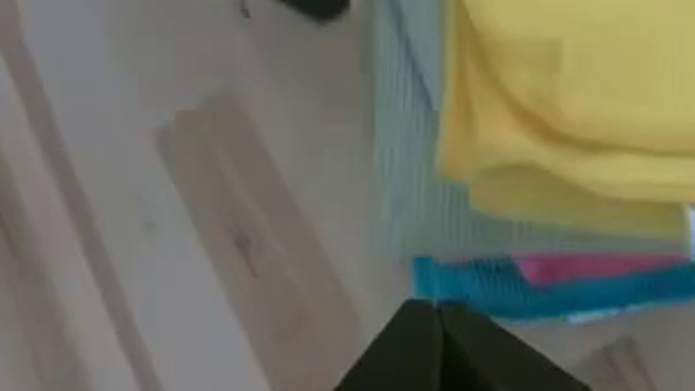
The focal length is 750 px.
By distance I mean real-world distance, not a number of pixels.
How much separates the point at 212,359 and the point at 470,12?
0.532ft

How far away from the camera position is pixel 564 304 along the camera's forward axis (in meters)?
0.236

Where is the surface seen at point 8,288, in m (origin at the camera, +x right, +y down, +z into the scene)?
(-0.131, 0.036, 0.290)

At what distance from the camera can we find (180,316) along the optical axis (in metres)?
0.271

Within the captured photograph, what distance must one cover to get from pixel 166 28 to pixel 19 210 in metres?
0.093

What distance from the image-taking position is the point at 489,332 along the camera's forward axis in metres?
0.091

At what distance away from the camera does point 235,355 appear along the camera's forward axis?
0.262 meters

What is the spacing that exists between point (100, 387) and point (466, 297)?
136 mm

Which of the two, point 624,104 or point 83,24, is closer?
point 624,104

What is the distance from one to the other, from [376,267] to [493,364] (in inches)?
6.98

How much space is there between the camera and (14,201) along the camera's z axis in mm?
299

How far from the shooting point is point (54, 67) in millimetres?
311

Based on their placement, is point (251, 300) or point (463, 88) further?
point (251, 300)

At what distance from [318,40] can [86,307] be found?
133 mm

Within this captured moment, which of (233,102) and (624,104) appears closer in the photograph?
(624,104)

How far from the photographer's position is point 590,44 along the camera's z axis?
0.153 metres

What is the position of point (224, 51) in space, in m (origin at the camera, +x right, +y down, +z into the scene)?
(-0.048, -0.056, 0.293)

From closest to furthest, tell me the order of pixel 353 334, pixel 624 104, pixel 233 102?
pixel 624 104
pixel 353 334
pixel 233 102

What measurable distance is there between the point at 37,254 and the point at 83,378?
53 mm

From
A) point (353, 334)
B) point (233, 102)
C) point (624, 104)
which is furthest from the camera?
point (233, 102)

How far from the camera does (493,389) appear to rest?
75mm

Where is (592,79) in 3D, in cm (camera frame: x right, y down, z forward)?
(5.0, -2.4, 15.2)

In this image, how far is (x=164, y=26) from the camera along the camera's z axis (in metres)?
0.303
